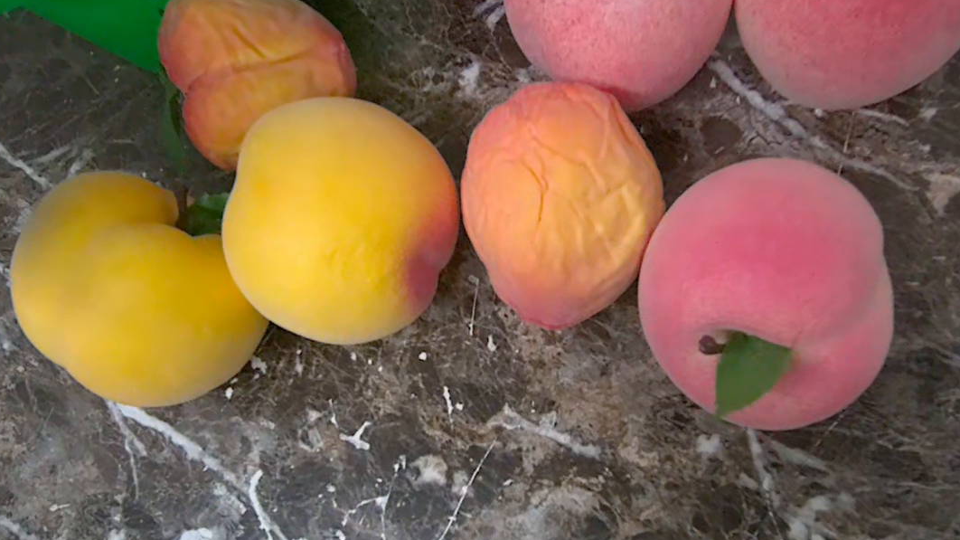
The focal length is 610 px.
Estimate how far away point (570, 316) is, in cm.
20.8
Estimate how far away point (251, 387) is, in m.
0.27
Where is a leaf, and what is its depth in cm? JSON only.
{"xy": [751, 361], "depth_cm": 16.5}
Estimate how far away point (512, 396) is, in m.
0.24
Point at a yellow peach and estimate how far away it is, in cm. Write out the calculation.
Pixel: (559, 180)
Opposite edges: (474, 245), (649, 153)
Size in the image = sqrt((649 - 474)^2 + (245 - 153)^2) = 198 px
Actual size ≈ 6.3 cm
Distance = focal length * actual size / size in the image = 610 * 6.3 / 198 = 19.4 cm
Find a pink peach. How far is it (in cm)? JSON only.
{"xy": [764, 252], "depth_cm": 16.4}
